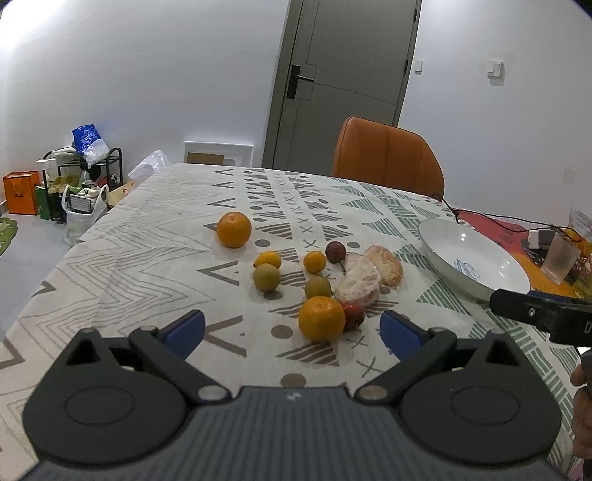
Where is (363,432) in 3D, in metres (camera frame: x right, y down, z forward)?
(0.014, 0.038, 0.046)

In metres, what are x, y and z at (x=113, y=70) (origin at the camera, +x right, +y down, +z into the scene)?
(-1.197, -1.173, 1.248)

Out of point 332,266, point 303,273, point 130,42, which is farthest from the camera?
point 130,42

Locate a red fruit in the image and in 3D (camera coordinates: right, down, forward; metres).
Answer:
[353, 315], at (0.052, 0.059, 0.232)

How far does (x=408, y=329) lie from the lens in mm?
107

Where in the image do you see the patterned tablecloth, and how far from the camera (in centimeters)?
(148, 252), 27.8 centimeters

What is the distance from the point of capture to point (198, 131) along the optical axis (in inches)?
63.05

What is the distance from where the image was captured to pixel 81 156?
131.9 centimetres

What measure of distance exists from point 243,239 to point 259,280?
0.239ft

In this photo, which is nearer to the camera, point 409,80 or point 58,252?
point 58,252

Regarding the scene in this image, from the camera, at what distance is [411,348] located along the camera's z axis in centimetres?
10.2

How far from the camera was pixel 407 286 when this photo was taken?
30.9 centimetres

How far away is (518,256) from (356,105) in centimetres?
150.7

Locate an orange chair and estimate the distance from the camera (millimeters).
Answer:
(387,161), 924 millimeters

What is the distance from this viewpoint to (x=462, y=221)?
54.6 centimetres

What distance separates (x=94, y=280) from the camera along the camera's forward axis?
220 mm

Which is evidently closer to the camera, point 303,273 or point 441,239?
point 303,273

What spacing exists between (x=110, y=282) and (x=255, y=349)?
15.7 cm

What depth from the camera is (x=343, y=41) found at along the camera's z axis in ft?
4.592

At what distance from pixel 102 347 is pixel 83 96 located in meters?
2.148

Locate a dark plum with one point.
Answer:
[336, 252]

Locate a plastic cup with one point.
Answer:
[561, 259]

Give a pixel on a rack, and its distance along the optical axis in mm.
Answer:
(114,160), 1483 mm
